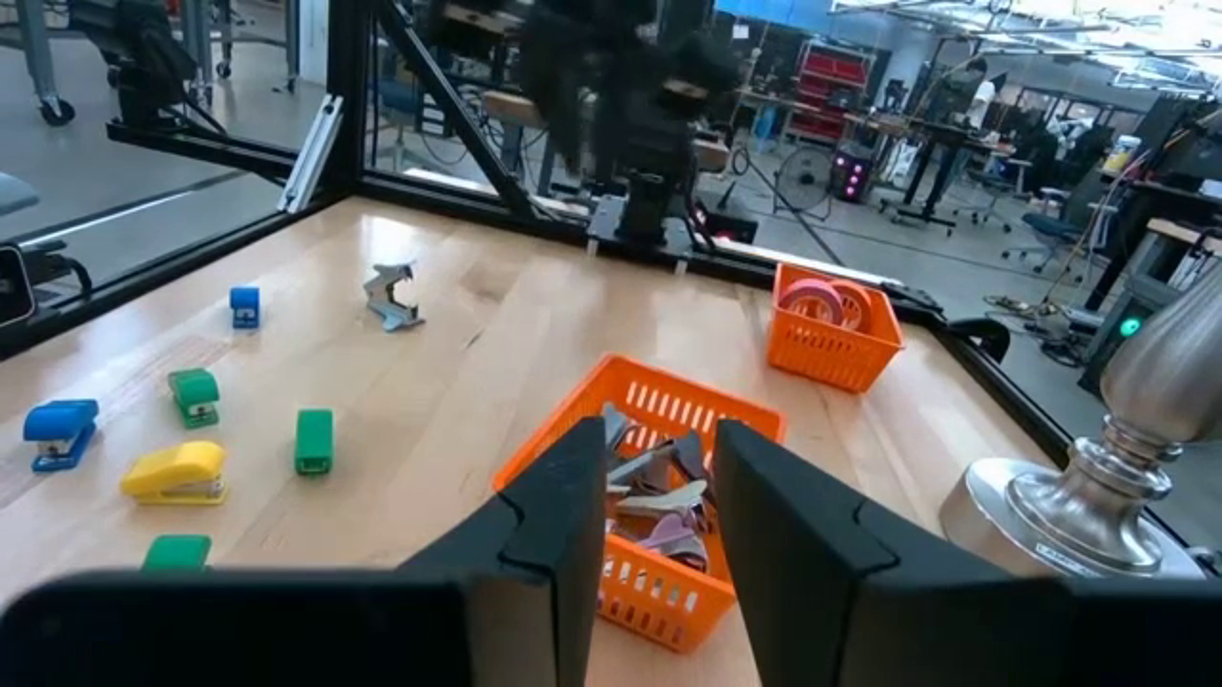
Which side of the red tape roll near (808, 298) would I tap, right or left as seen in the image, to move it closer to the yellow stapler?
Right.
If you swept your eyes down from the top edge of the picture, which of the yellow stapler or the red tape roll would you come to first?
The red tape roll.
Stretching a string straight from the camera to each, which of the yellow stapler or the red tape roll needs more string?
The red tape roll.
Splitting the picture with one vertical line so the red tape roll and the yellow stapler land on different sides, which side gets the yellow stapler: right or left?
Left.
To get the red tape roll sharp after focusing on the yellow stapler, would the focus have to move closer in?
No.
